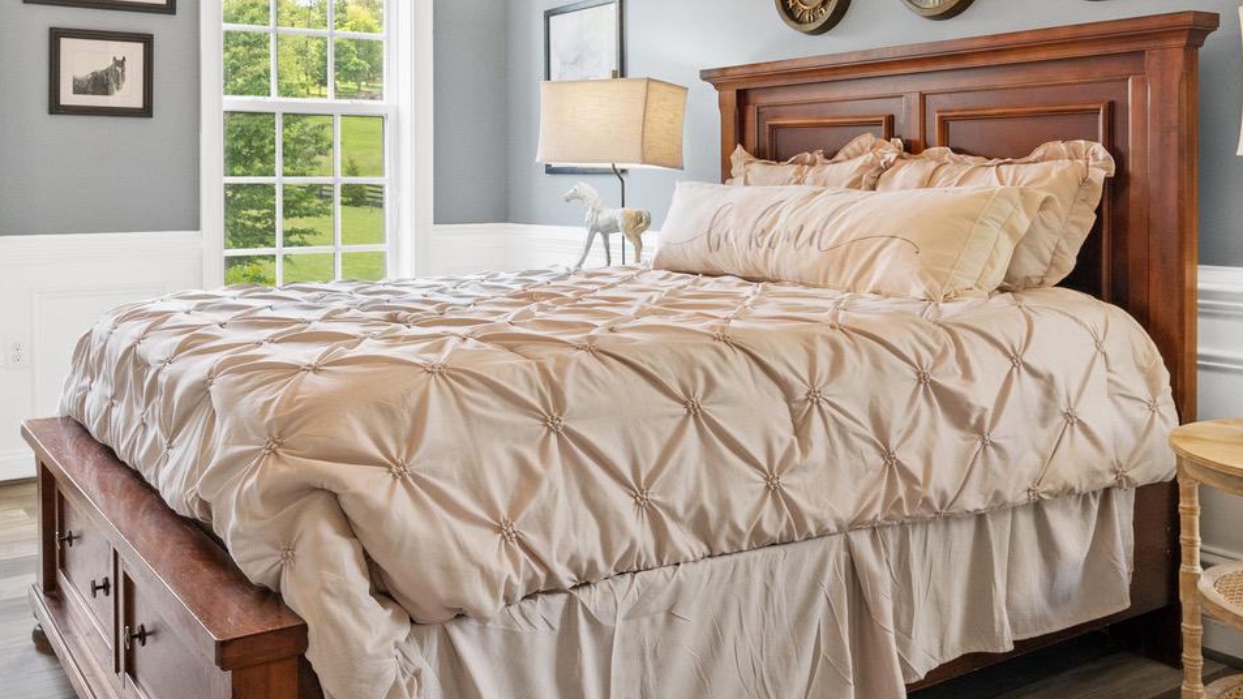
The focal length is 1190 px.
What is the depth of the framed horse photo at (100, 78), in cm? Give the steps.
Endpoints: (49, 73), (152, 73)
Actual span ≈ 39.1 cm
Apparent span = 152 - 49 = 103 px
Depth = focal length * actual span / apparent span = 1190 * 39.1 / 103 = 451.7 cm
